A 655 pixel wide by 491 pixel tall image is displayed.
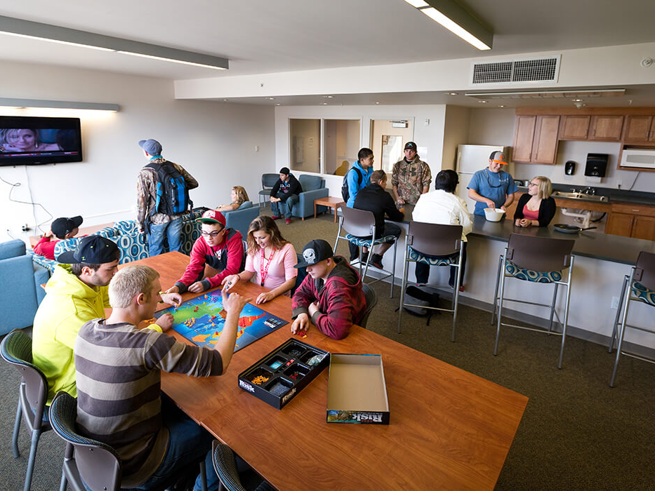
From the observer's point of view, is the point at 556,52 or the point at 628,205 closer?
the point at 556,52

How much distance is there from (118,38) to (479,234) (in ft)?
12.9

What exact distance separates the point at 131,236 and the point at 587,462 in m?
4.67

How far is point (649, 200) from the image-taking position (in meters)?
5.93

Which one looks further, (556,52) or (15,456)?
(556,52)

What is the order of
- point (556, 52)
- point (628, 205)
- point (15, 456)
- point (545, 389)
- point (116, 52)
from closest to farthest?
point (15, 456) < point (545, 389) < point (556, 52) < point (116, 52) < point (628, 205)

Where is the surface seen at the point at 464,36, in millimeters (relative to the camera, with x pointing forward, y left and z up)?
(2792, -980, 1490)

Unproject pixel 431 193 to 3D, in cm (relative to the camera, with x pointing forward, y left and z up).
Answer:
(374, -99, 50)

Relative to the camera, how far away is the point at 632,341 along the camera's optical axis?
3.26 metres

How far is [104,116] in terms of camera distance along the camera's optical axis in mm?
6674

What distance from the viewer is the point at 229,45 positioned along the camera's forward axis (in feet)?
13.2

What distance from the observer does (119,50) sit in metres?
4.03

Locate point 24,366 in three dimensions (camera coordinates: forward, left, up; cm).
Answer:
(170, 125, -50)

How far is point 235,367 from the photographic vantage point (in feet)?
5.90

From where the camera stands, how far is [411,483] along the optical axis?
122 cm

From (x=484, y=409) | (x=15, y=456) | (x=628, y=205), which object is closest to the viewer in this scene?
(x=484, y=409)

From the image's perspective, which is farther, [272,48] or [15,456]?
[272,48]

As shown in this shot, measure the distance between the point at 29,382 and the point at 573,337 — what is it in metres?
3.98

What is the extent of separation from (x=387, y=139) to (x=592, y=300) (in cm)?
588

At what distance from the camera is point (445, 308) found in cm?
409

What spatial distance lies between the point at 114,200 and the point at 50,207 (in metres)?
0.95

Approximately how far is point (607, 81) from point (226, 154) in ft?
22.9

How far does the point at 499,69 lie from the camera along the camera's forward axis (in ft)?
12.9
